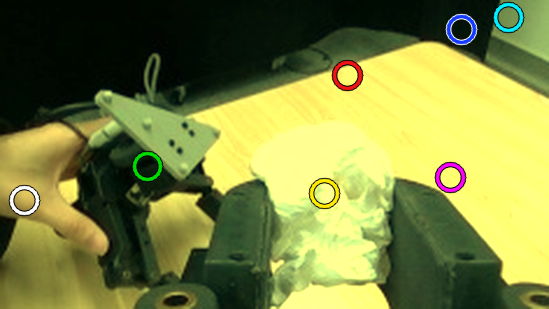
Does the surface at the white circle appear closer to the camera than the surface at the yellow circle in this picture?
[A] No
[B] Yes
[A]
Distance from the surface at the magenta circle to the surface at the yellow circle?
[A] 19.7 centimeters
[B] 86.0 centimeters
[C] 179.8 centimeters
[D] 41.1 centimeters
[D]
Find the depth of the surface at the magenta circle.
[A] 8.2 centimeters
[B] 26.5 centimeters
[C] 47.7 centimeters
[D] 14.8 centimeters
[C]
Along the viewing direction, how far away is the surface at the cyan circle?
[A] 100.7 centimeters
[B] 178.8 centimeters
[B]
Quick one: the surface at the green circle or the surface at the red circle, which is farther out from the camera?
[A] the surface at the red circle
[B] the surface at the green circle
[A]
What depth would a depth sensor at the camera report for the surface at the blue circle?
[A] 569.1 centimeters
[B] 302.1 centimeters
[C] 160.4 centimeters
[C]
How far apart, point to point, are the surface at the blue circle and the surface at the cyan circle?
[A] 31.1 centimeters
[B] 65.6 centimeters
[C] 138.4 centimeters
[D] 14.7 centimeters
[A]
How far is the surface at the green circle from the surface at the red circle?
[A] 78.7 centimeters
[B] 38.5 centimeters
[B]
